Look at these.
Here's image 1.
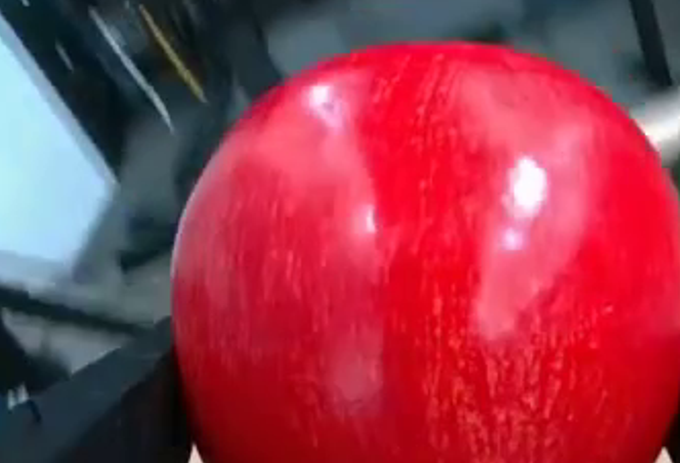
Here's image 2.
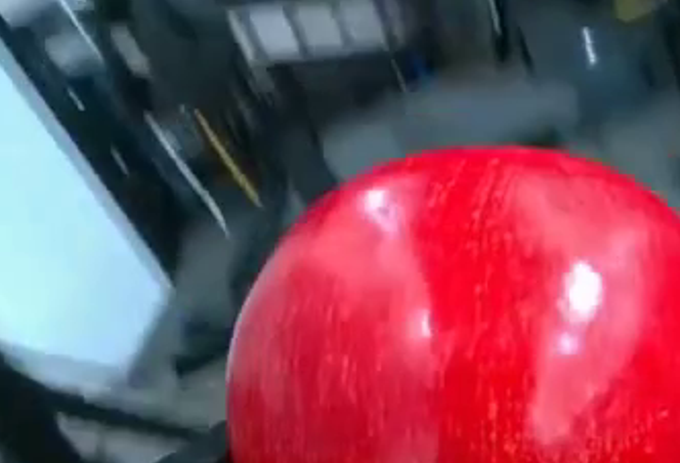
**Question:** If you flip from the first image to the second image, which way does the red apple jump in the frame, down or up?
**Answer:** Down.

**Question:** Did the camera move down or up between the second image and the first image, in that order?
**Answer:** Down.

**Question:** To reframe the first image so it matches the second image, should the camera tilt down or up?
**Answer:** Up.

